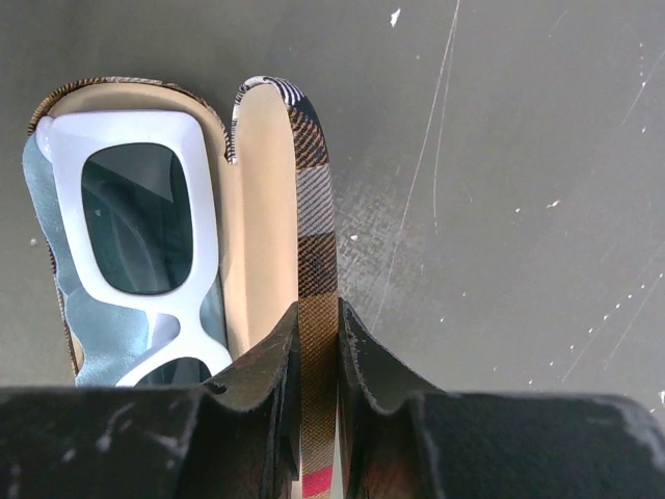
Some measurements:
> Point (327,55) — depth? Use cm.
Around 15.7 cm
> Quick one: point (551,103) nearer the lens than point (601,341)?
Yep
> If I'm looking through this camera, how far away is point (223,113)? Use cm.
Around 15.6 cm
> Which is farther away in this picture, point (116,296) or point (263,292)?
Point (263,292)
